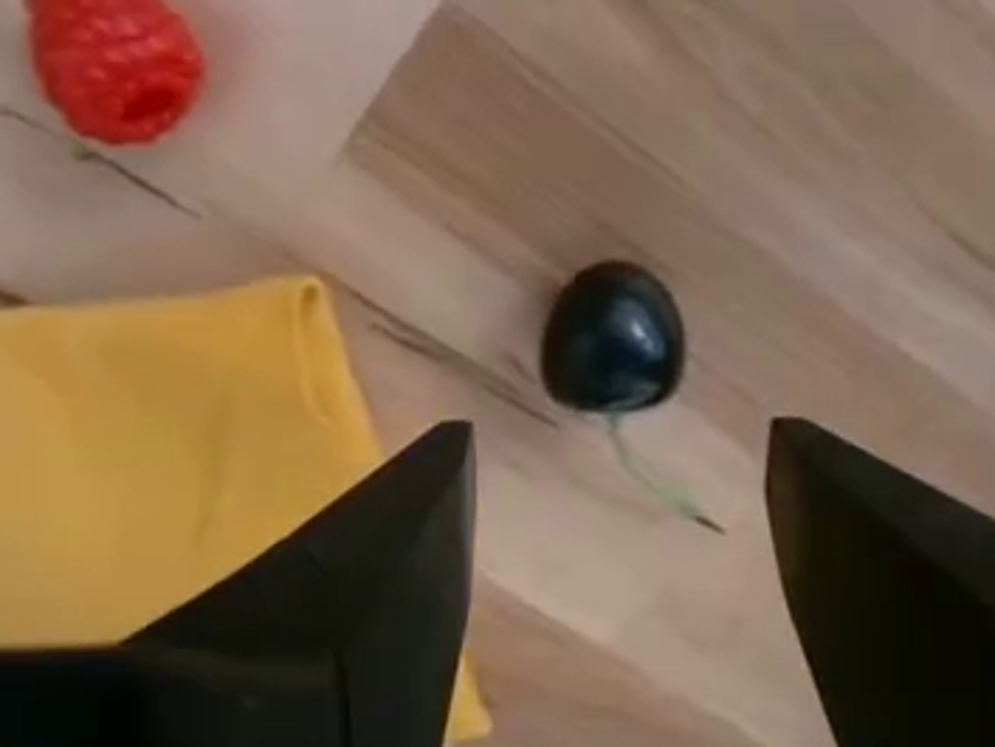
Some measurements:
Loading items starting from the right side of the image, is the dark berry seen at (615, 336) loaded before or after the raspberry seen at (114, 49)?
Before.

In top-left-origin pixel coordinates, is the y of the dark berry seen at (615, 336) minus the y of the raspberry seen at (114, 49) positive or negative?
Positive.

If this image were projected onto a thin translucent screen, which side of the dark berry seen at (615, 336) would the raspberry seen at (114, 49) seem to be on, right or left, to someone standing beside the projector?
Left.

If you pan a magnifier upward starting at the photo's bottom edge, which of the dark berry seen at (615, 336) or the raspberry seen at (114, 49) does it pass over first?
The dark berry.

